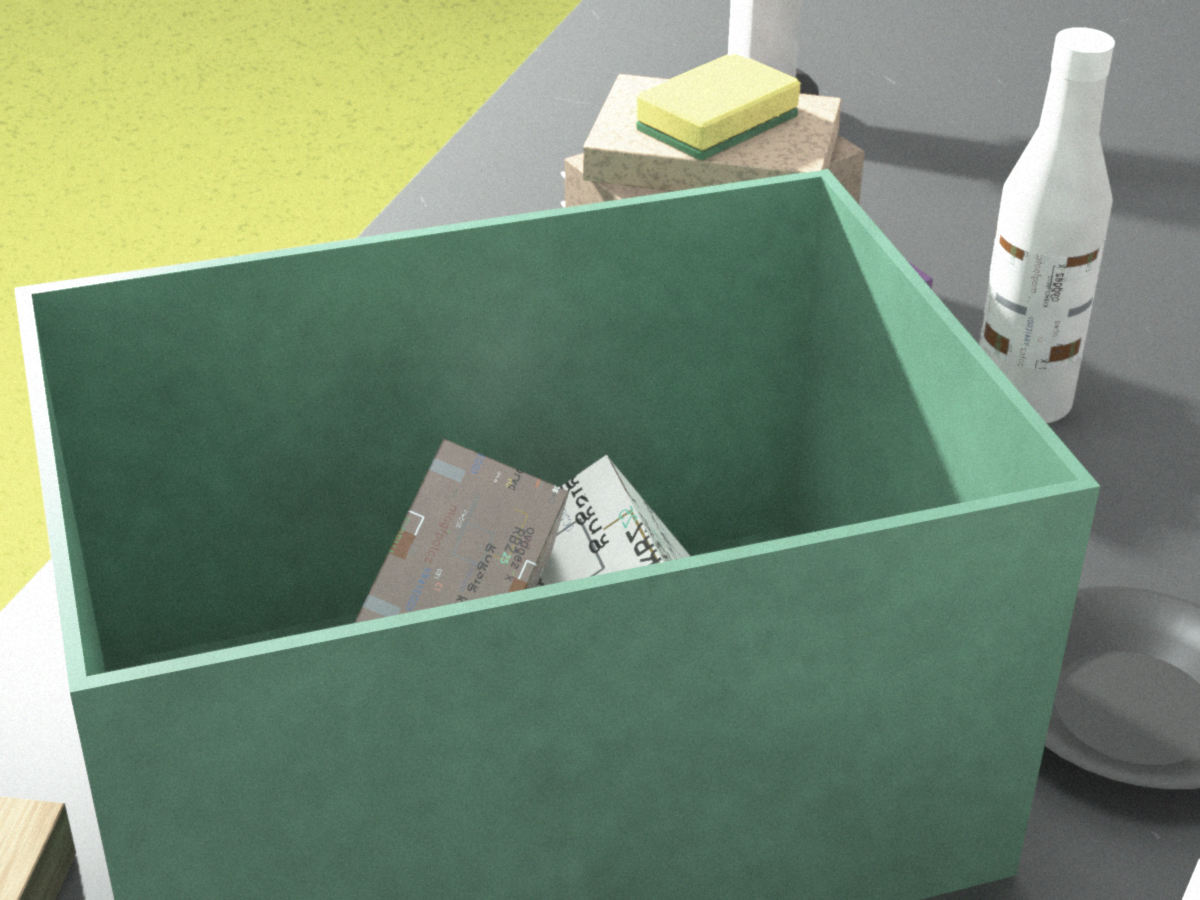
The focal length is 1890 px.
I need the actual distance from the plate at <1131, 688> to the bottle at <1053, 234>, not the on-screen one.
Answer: ~261 mm
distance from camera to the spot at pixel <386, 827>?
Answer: ~702 mm
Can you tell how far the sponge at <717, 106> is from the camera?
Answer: ~1100 mm
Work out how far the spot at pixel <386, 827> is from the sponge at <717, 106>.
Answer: ~544 mm
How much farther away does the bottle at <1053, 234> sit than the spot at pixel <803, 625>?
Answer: ~336 mm
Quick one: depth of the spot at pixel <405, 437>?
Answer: ~920 mm
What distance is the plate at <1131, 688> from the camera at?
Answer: ~936 mm
